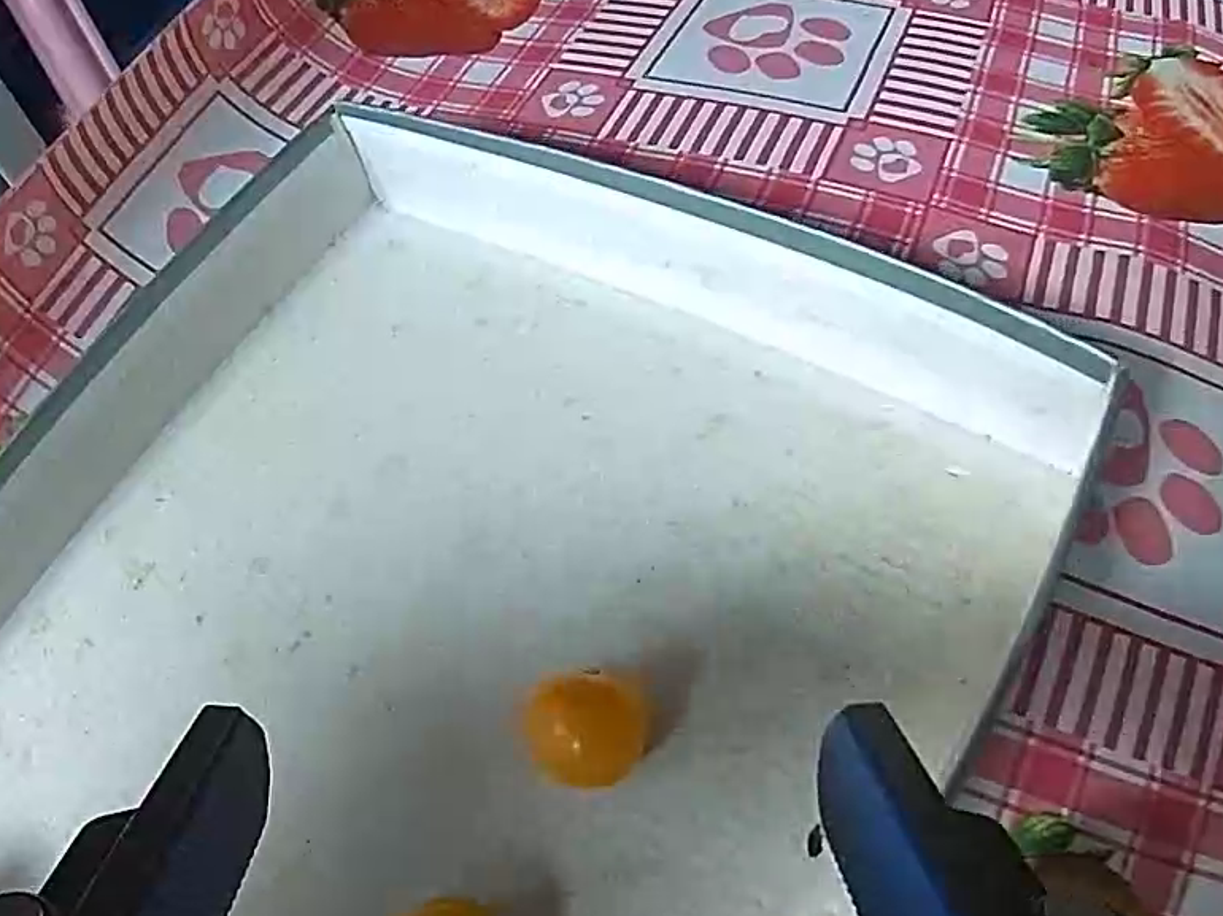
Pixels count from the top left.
Does a 5 cm opening suffice to grasp the yellow-orange tomato at x=585, y=724 across its width? -> yes
What distance separates the yellow-orange tomato at x=585, y=724 from the camera? I need it in centimeters. Just the number. -> 16.4
